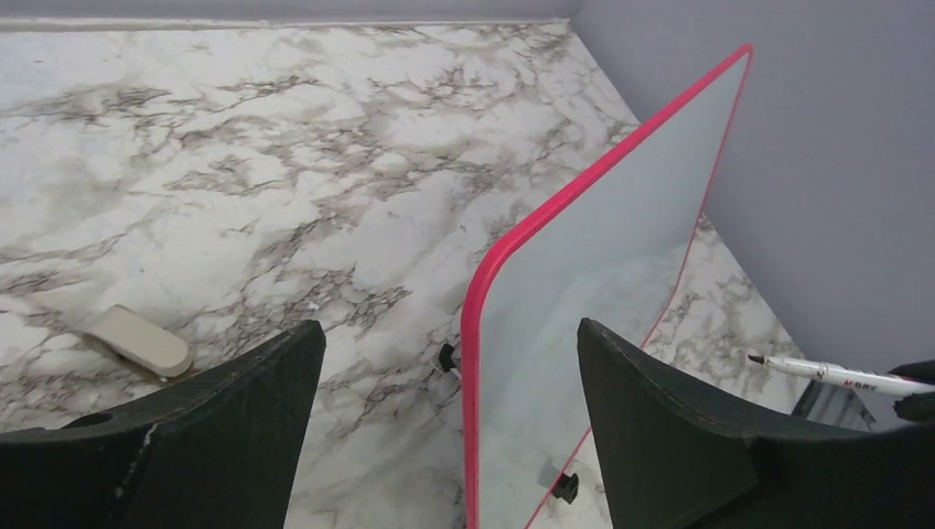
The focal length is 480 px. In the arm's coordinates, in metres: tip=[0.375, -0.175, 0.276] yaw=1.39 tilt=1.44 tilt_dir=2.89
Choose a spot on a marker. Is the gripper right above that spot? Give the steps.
Marker: pixel (891, 385)
Going straight down, the gripper lands at: (298, 464)
Gap right in the picture: about 0.229 m
Gap up in the picture: about 0.009 m
Picture right, in the arm's axes = (cos(yaw), sin(yaw)) = (cos(1.39), sin(1.39)) = (0.180, 0.984)
Picture up, in the arm's axes = (-sin(yaw), cos(yaw)) = (-0.984, 0.180)
Move = gap right * picture right + gap up * picture up = 0.229 * (0.180, 0.984) + 0.009 * (-0.984, 0.180) = (0.032, 0.227) m
New position = tip + move = (0.375, -0.175) + (0.032, 0.227) = (0.407, 0.052) m
Distance to move = sqrt(0.032^2 + 0.227^2) = 0.229 m
Lined up (within 0.02 m)? 0.229 >= 0.02, so no
